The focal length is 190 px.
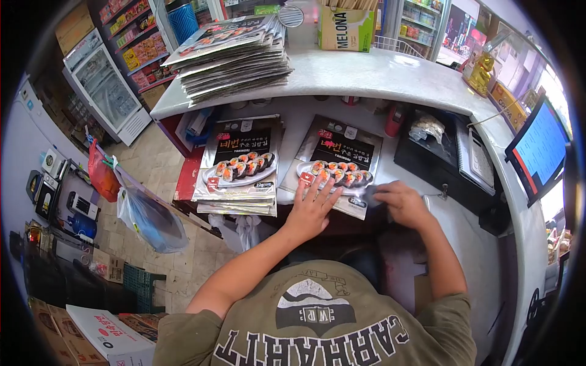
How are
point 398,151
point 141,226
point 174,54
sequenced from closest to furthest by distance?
point 174,54 < point 141,226 < point 398,151

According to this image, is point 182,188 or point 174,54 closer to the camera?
point 174,54

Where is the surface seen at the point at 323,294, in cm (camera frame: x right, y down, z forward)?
(5.8, 19.2, 29.4)

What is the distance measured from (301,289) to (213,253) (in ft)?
3.899

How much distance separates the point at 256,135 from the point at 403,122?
16.68 inches

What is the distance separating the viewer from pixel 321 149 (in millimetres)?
482

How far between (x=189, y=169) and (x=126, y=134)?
250.2 cm

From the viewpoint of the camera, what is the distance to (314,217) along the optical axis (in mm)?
406

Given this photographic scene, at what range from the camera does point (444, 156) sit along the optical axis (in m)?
0.336

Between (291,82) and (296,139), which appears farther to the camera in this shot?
(296,139)

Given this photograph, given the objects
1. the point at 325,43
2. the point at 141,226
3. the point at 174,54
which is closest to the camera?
the point at 174,54

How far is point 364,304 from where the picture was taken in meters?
0.245

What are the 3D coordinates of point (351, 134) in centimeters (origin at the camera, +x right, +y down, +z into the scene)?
(16.8, -14.8, 49.6)

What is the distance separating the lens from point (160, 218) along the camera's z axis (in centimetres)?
41.2

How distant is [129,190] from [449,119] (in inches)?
36.40

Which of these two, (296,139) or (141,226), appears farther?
(296,139)

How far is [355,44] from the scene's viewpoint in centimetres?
37.2

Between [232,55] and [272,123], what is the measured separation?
25.3 centimetres

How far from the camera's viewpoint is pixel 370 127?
1.669 ft

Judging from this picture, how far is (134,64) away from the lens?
1.245 metres

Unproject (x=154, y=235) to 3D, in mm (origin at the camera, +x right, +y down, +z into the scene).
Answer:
(-345, 123, 371)

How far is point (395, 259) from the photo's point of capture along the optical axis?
70.5 centimetres

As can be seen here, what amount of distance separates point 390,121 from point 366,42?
0.240 meters
